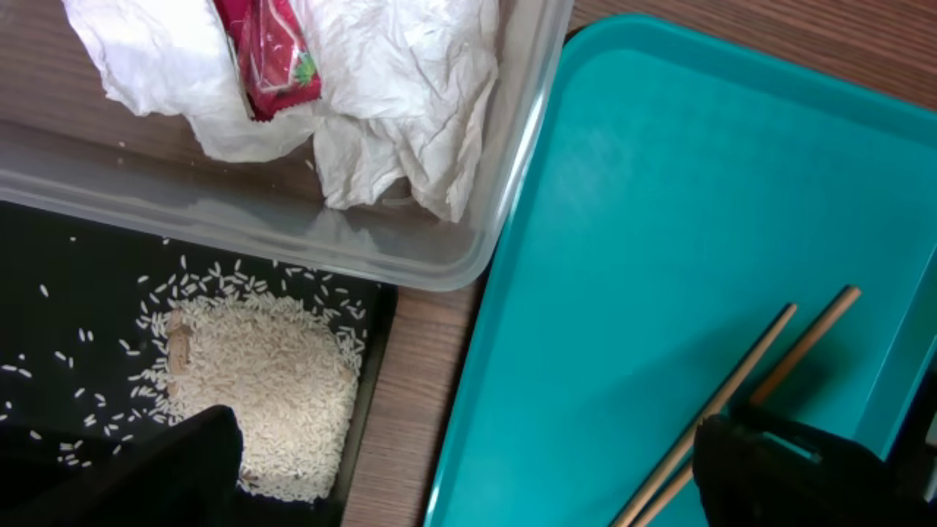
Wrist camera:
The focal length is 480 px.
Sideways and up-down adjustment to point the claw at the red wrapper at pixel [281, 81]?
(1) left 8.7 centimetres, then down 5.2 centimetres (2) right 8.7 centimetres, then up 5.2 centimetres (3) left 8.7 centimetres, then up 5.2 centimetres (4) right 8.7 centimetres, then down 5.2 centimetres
(3) left 8.7 centimetres, then up 5.2 centimetres
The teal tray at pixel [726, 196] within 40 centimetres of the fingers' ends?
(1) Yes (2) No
(1) Yes
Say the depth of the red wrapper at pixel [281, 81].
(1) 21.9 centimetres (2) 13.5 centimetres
(1) 21.9 centimetres
